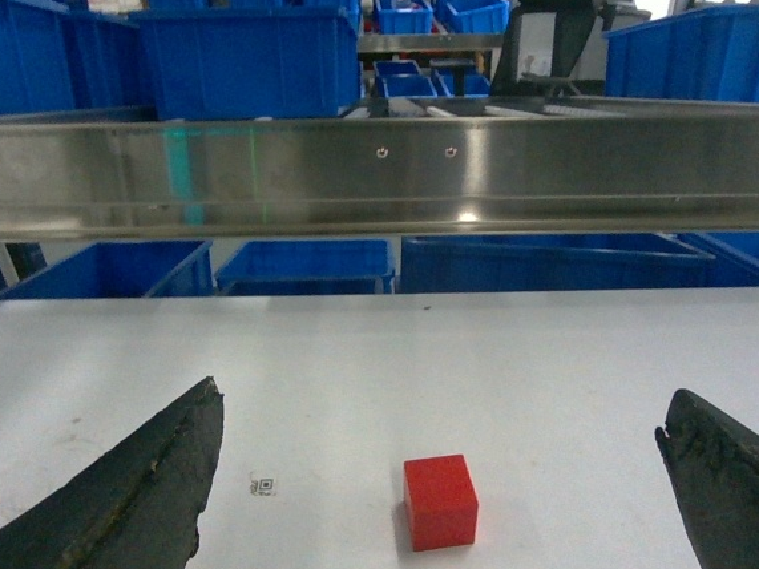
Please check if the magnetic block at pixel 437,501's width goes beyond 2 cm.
yes
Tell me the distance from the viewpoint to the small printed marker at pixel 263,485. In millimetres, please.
338 mm
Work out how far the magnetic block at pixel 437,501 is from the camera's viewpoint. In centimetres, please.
28.3 cm
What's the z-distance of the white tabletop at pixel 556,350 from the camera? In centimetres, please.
46.3 cm
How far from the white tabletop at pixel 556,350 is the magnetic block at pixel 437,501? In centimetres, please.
22.2 cm
